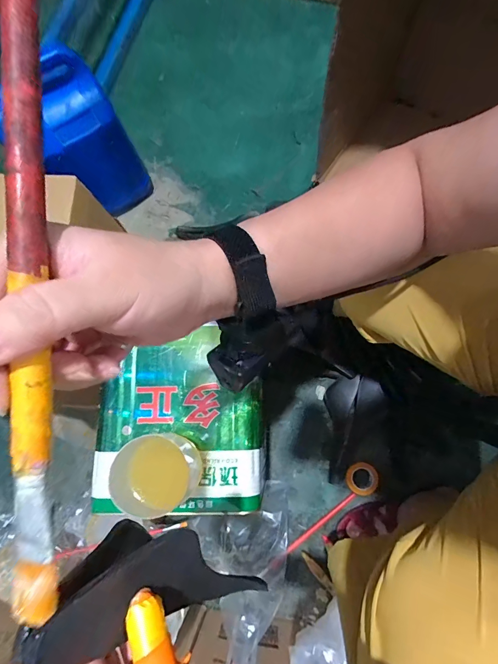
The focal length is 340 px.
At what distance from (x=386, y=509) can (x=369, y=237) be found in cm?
58.5

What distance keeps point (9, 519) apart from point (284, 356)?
0.569 m

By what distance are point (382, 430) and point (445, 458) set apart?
12.5 centimetres

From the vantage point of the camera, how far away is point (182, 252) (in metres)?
0.184

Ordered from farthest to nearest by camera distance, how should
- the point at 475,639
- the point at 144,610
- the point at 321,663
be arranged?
the point at 321,663, the point at 475,639, the point at 144,610

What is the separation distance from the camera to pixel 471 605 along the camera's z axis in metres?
0.262

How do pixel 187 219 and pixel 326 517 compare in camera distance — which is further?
pixel 187 219

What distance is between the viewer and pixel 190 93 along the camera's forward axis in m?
0.925

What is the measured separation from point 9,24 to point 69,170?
0.572 metres

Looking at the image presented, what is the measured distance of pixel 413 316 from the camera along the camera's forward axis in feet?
1.162

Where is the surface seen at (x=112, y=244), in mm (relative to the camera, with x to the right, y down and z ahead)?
(-62, -39, 161)

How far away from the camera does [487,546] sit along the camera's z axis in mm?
297

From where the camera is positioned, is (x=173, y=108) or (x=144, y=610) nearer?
(x=144, y=610)

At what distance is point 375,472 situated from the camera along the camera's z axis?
0.634 m

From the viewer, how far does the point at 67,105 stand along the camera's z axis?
0.585 m

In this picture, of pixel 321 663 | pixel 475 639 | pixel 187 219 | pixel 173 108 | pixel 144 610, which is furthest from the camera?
pixel 173 108

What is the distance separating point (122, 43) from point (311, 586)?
134.5 cm

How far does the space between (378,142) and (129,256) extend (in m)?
0.805

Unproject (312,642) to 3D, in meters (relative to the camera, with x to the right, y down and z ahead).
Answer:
(0.089, 0.438, 0.444)

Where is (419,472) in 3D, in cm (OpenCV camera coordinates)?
(33.6, 28.0, 62.7)

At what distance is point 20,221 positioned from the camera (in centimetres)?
14.2

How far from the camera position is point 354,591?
16.50 inches

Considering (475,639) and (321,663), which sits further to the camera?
(321,663)
